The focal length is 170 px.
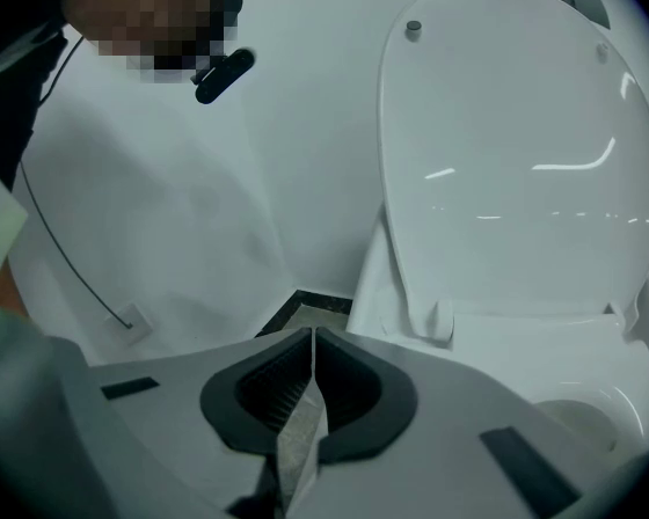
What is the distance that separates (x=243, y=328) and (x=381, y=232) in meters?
0.607

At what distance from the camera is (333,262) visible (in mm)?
659

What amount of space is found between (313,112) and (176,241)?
0.542 metres

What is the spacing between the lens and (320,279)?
0.725 m

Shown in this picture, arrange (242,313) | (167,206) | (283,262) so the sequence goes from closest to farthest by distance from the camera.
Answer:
(167,206) < (242,313) < (283,262)

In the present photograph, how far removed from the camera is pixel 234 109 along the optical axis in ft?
1.502

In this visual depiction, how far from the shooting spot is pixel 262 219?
0.634 metres

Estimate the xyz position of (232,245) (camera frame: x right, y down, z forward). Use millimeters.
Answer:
(-306, -46, 536)

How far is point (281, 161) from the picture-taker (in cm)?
53.4

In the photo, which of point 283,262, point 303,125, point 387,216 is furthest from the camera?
point 283,262

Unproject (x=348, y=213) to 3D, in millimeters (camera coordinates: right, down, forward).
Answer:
(77, -147, 547)

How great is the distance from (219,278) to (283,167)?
0.428 metres

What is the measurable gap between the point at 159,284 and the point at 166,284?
0.019 meters

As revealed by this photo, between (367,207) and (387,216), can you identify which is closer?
(387,216)

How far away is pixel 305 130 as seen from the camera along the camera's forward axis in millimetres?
457

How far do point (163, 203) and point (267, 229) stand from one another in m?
0.371

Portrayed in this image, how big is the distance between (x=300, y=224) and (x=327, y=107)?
395 mm

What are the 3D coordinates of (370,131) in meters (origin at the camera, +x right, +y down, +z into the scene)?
(0.129, -0.347, 0.402)

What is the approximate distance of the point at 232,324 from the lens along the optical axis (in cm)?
54.2

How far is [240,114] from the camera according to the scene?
0.481 meters

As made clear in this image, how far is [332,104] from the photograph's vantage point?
0.395 meters

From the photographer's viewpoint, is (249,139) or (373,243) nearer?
(373,243)
